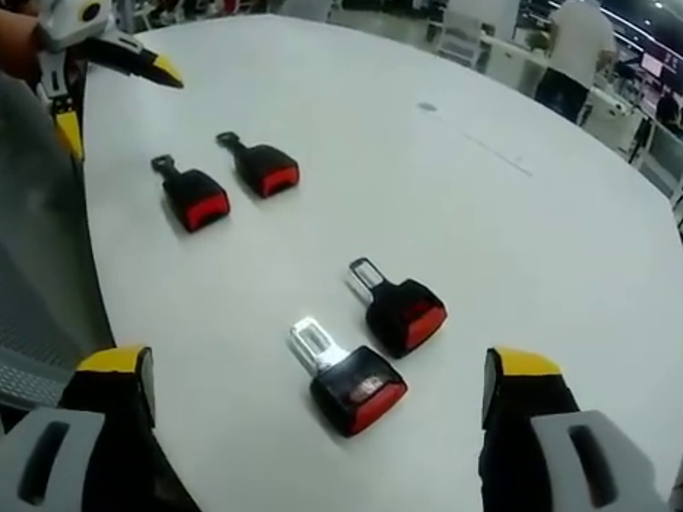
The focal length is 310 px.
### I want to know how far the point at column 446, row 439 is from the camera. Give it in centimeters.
20.0

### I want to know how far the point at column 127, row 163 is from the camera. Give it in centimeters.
34.9

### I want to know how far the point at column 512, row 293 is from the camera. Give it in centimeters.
31.2

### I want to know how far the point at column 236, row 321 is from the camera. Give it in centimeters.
24.2

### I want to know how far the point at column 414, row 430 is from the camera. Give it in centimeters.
20.4

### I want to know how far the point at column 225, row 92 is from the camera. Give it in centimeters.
51.9

